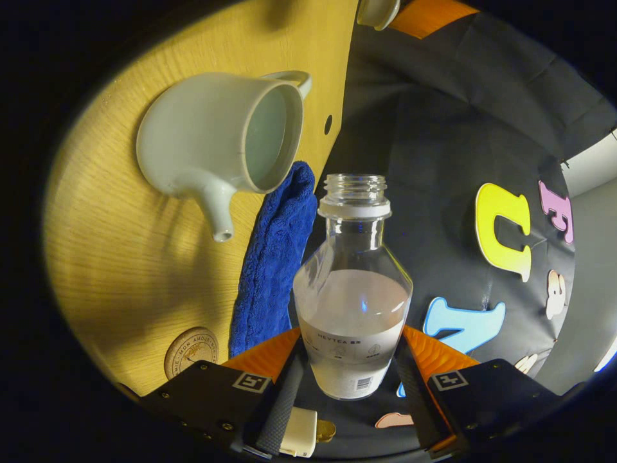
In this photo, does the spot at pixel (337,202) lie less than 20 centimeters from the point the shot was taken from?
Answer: Yes
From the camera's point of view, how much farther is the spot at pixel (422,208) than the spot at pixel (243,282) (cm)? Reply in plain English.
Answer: Roughly 21.0 centimeters.
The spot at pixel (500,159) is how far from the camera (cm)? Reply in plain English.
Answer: Depth: 43.2 centimeters.
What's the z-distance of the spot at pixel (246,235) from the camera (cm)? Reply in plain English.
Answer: About 25.4 centimeters.
